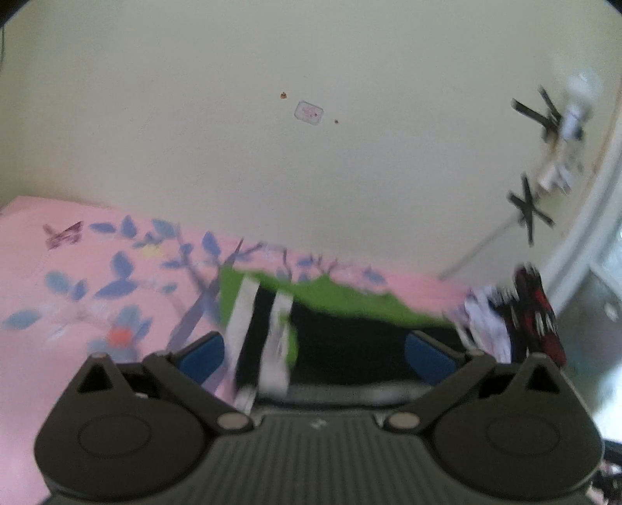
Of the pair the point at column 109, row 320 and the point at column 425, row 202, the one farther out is the point at column 425, row 202.
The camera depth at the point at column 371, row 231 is 0.451 m.
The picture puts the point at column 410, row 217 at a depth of 0.449 m.
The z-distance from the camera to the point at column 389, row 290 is 0.480 m.
